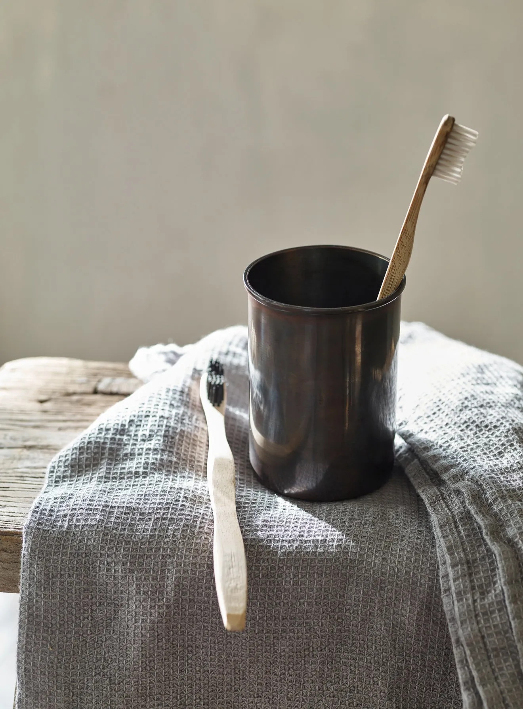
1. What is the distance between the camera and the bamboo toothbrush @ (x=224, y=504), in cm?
~48.2 centimetres.
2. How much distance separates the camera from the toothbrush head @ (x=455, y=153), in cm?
~46.6 centimetres.
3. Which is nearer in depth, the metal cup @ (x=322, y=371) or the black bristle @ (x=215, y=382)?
The metal cup.
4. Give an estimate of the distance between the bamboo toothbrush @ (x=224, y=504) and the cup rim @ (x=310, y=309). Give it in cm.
~10.2 centimetres.
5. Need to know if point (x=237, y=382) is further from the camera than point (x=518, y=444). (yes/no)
Yes.
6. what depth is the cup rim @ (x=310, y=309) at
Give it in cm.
~47.0 centimetres.
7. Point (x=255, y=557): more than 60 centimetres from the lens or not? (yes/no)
No.
